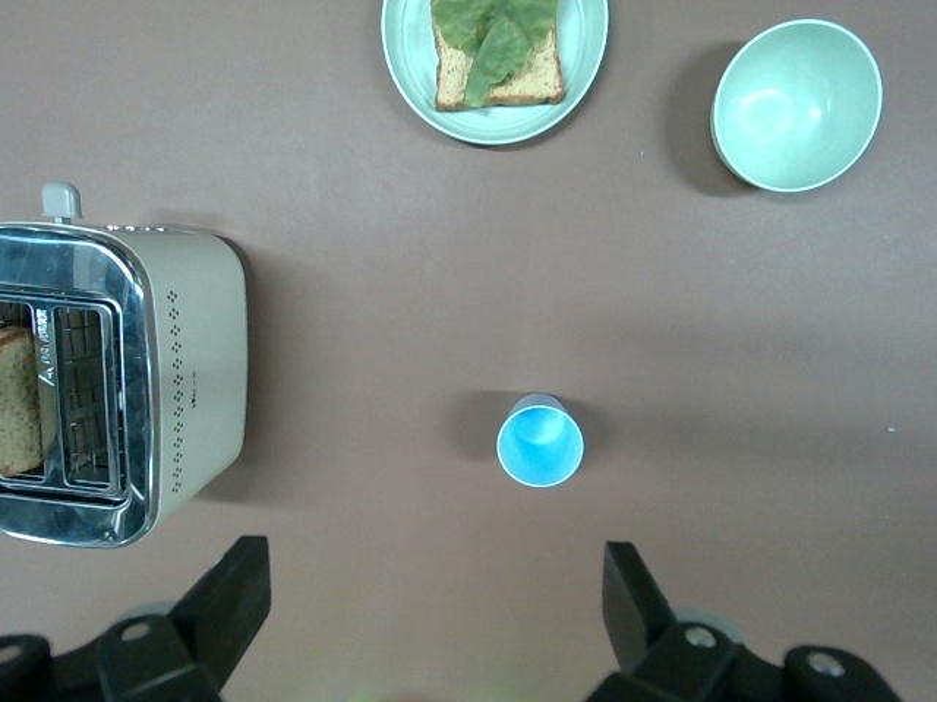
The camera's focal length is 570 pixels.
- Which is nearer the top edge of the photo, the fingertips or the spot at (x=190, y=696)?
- The fingertips.
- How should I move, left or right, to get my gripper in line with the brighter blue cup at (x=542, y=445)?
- Right.
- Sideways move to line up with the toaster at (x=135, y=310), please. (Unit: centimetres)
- Left by 23.3 centimetres.
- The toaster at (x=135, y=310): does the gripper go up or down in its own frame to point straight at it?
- Up.
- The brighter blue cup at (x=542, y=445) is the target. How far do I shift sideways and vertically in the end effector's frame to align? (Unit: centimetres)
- Right by 8.1 centimetres; down by 6.5 centimetres.
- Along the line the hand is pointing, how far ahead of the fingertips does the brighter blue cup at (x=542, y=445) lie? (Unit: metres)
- 0.414 metres.
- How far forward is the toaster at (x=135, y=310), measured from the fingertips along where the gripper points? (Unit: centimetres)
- 24.7 centimetres.
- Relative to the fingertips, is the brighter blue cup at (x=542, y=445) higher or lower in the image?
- Higher.
